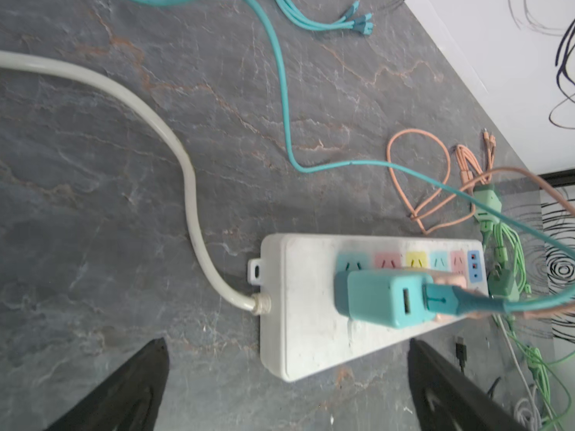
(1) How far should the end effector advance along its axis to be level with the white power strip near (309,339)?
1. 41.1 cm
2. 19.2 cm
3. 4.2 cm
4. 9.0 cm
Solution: 3.
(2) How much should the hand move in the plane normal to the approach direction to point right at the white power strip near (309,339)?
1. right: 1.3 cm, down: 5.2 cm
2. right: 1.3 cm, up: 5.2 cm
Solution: 1.
